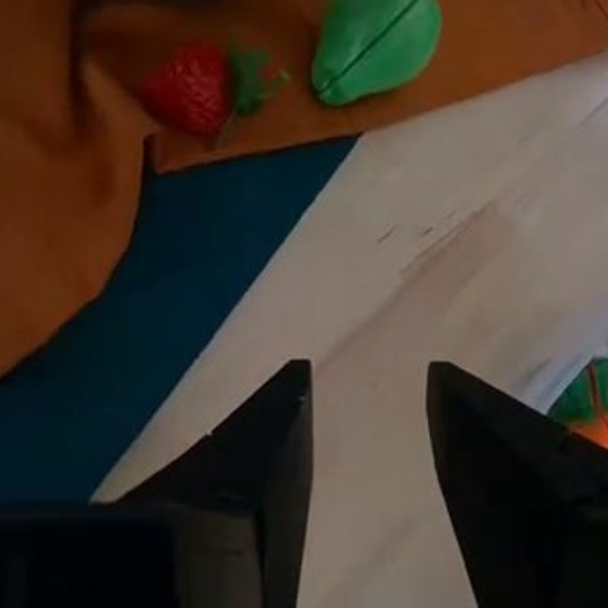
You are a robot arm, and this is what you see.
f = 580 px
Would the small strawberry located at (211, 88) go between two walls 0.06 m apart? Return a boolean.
true
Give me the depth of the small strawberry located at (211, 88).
approximately 0.205 m
